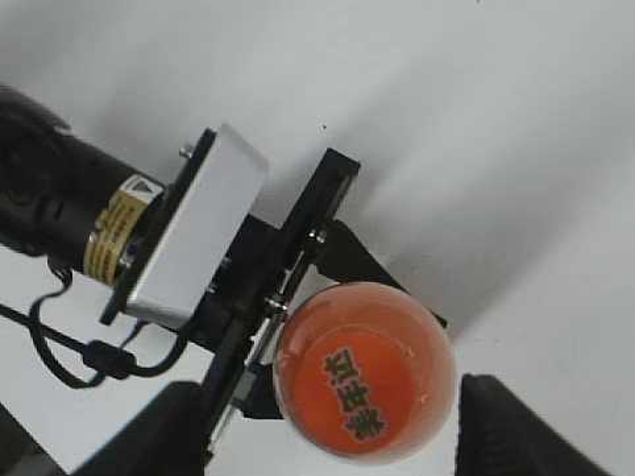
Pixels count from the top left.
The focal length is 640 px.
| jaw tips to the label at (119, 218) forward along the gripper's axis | 17.6 centimeters |
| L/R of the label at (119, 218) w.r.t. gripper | left |
